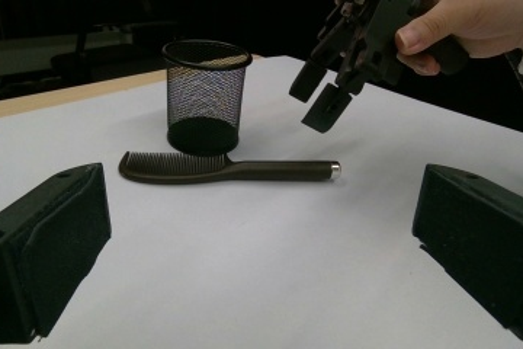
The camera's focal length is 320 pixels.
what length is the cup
approx. 5.0 in
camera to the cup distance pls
approx. 12.9 in
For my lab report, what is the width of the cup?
approx. 3.0 in
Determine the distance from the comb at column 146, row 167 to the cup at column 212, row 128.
approx. 3.1 in
